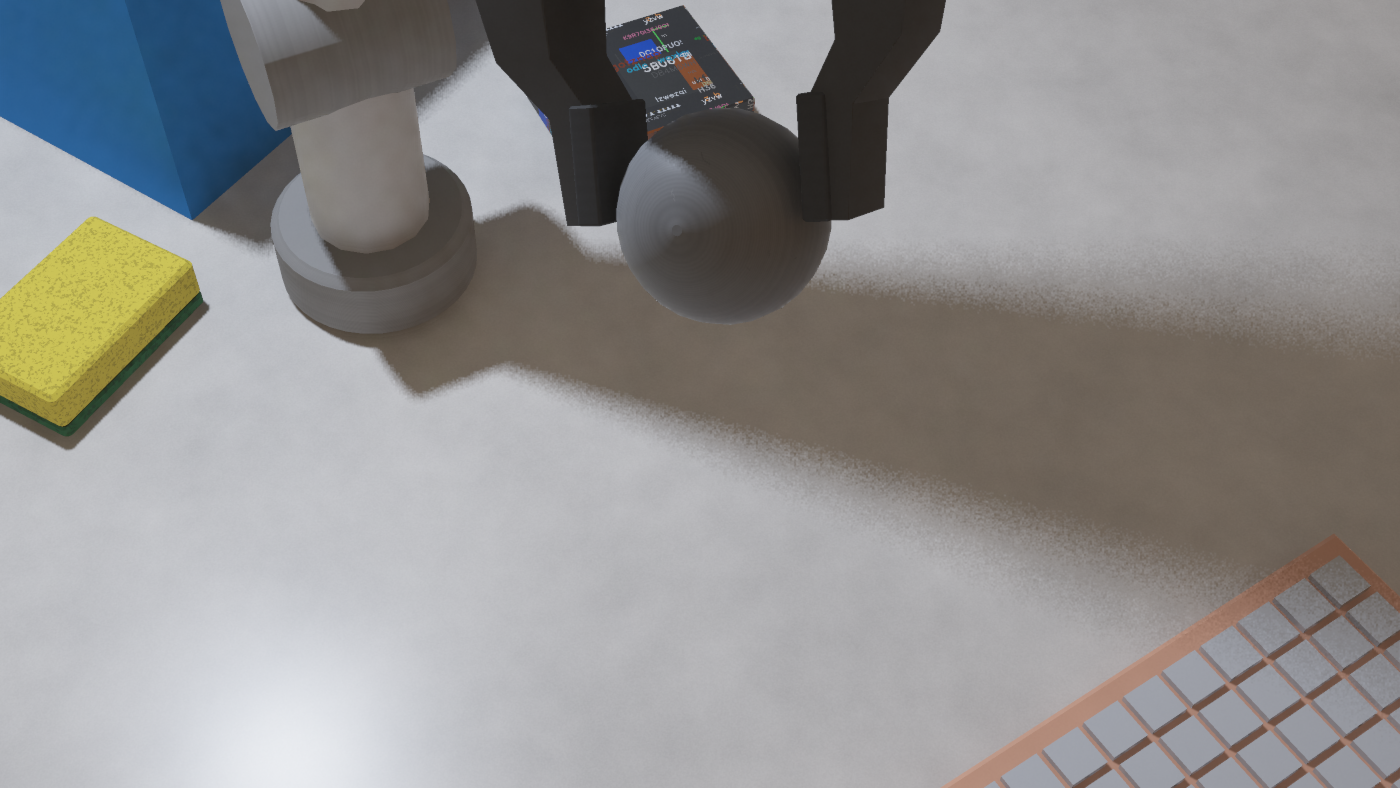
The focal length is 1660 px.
Q1. How far away from the viewer does pixel <192, 209> sit (m)?
A1. 0.740

Q2. Say how far the ball located at <719, 217> is from the sponge located at <88, 322>. Give it in m.
A2. 0.443

Q3. quick q: the ball located at <719, 217> under 0.6 meters from the cam?
A3. yes

Q4. How far from the camera would you say the sponge located at <88, 322> is (m)?
A4. 0.672

